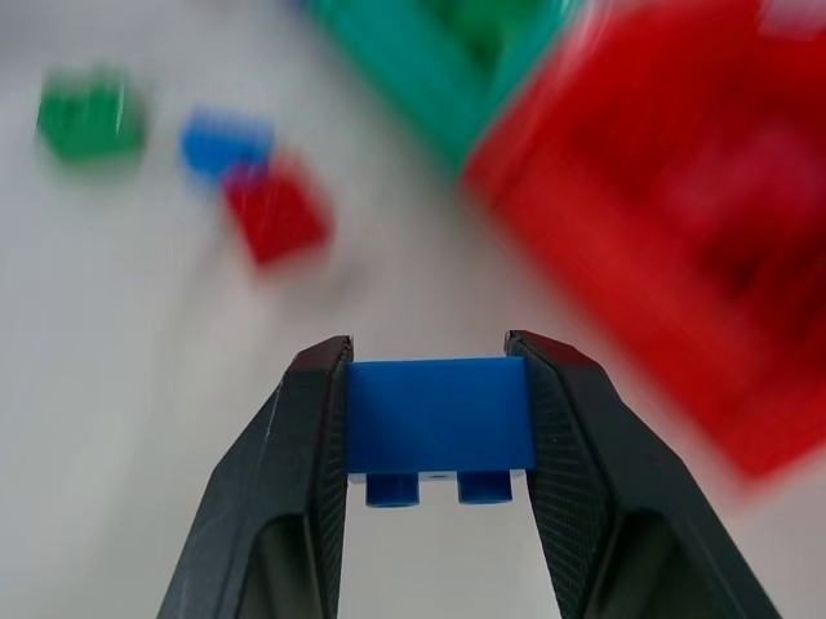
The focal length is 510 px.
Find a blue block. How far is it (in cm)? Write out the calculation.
Pixel: (438, 412)
Edge pixels: (436, 360), (440, 476)
Apparent size = √((440 − 436)² + (476 − 360)²) = 116 px
Real size ≈ 1.9 cm
Distance = focal length × real size ÷ apparent size = 510 × 1.9 ÷ 116 = 8.4 cm
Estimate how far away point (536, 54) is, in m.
0.149
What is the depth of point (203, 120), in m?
0.232
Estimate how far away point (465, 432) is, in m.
0.085
